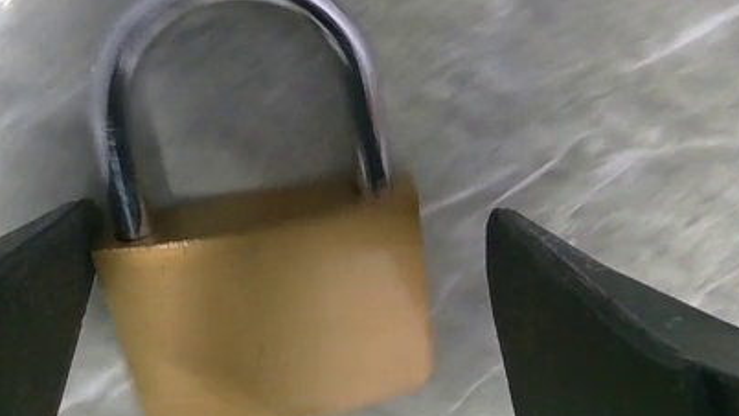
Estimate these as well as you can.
I need the distance between the fingertips and the brass padlock at (267, 315). [meters] My estimate: 0.020 meters.
